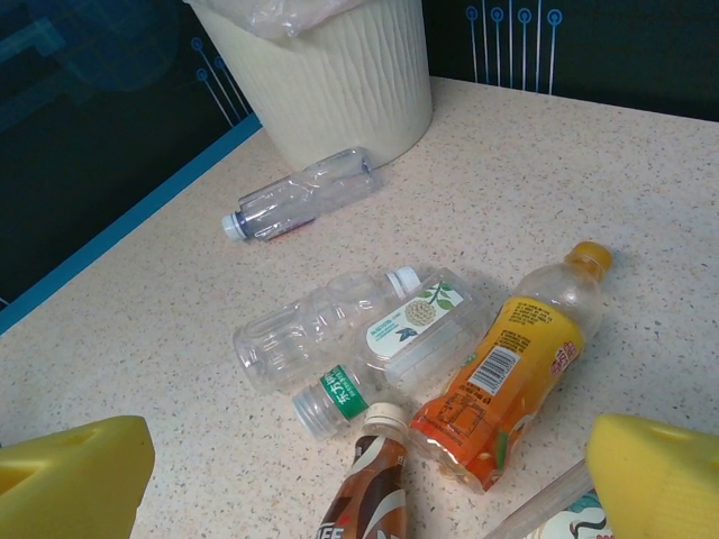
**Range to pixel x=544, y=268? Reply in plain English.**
Maybe 32.3 centimetres.

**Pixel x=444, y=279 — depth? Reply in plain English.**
I'd estimate 34.5 centimetres.

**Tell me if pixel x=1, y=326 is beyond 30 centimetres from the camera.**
yep

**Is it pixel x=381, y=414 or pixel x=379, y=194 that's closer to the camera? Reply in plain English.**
Pixel x=381, y=414 is the nearer one.

